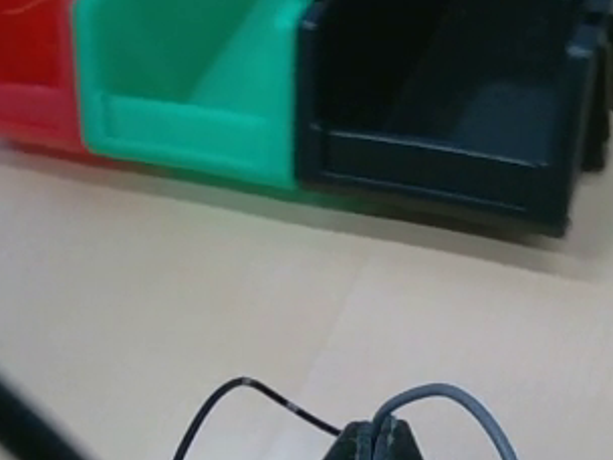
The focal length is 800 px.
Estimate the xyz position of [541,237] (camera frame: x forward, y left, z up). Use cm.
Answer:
(32.4, -9.7, -0.3)

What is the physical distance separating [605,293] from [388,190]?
0.096 metres

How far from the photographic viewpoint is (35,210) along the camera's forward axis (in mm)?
440

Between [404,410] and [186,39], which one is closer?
[404,410]

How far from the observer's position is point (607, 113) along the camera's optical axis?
29.6 cm

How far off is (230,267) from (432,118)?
0.385 ft

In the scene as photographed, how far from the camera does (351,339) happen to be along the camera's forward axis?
32.4 cm

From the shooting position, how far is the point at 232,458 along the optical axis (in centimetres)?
30.8

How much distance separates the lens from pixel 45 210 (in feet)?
1.435

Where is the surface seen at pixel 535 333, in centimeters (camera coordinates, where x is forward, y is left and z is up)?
(29.7, -8.8, -4.0)

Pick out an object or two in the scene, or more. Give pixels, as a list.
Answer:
- grey cable (484,422)
- black cable (192,432)

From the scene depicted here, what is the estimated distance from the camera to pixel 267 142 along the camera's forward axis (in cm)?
35.1

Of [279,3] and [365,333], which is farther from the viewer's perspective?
[279,3]

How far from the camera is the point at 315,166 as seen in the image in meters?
0.339

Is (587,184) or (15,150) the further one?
(15,150)

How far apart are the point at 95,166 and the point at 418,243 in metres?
0.193

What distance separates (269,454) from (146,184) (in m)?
0.175

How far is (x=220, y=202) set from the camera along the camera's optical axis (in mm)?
399
